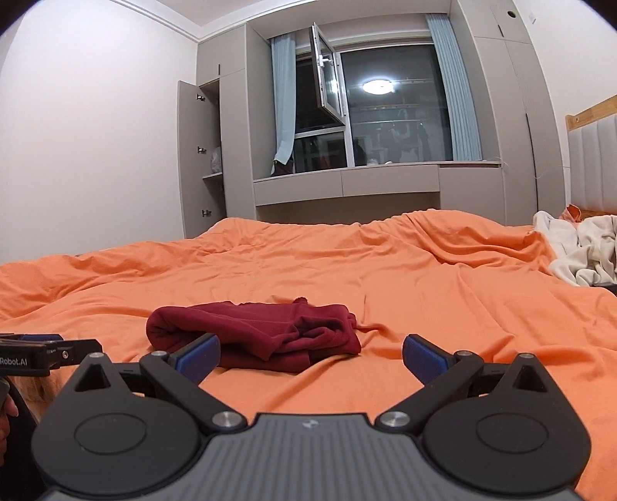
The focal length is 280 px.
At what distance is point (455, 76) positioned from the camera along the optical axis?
1808 millimetres

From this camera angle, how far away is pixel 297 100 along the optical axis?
94.59 inches

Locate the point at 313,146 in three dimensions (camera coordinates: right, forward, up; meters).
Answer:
(0.016, 2.645, 1.198)

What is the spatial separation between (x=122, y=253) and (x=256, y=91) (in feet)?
6.251

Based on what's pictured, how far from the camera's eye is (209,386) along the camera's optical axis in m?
0.256

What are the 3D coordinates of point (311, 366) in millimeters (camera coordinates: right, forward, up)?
(-1, 289, -104)

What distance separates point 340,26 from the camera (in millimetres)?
2002

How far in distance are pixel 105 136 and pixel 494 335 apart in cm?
212.9

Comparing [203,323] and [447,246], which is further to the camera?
[447,246]

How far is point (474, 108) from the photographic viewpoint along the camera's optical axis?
5.978 feet

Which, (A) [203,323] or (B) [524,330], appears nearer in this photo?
(A) [203,323]

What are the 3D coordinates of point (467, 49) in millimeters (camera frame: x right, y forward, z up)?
(1245, 1529, 1753)

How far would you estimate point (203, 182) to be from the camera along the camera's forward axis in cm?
227.5

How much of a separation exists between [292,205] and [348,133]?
36.77 inches

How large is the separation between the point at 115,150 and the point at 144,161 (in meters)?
0.268

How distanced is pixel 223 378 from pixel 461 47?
2.769 m

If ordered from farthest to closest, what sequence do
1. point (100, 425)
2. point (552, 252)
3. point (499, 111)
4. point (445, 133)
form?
point (445, 133) > point (499, 111) > point (552, 252) > point (100, 425)

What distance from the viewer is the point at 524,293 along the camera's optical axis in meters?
0.412

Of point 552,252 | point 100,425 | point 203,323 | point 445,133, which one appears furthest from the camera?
point 445,133

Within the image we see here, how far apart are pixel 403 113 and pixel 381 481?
296.4 centimetres

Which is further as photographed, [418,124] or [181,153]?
[418,124]

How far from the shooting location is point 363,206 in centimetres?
201.1

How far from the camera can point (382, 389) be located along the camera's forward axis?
0.805ft
